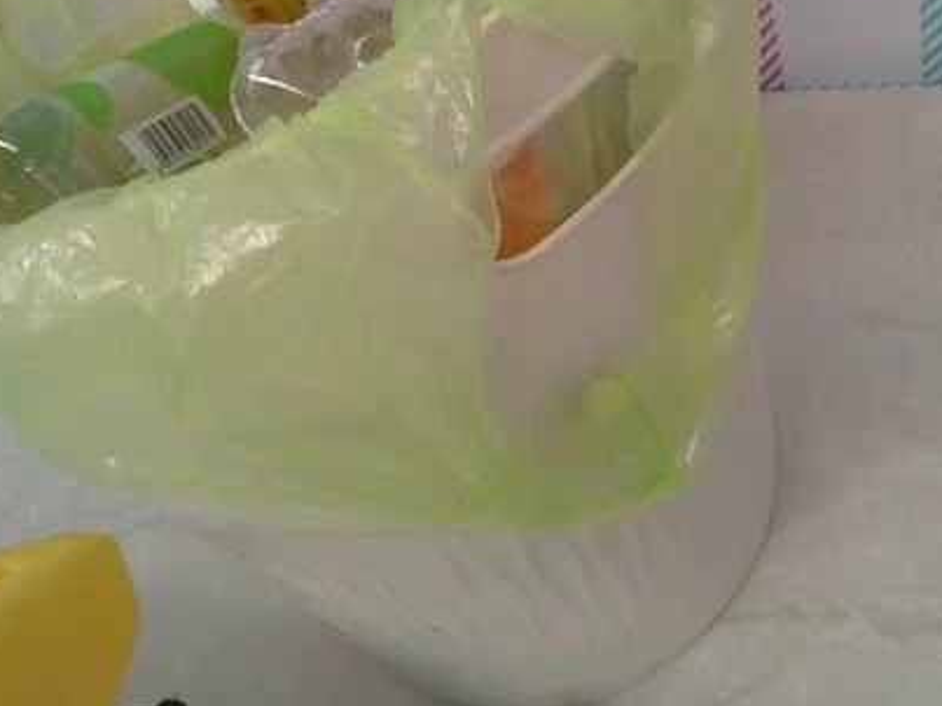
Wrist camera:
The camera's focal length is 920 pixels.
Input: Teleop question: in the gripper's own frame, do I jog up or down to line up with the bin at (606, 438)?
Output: down
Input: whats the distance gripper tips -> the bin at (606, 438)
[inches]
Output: 5.5 in
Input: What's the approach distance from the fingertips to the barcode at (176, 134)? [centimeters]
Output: 20.8 cm
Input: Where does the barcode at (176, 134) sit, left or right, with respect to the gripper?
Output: left
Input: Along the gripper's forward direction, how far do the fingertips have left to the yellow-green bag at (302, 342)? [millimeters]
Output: 62 mm
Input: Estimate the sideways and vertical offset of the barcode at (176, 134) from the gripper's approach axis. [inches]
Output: left: 5.1 in / down: 1.2 in
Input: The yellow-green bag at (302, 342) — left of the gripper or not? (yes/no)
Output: yes
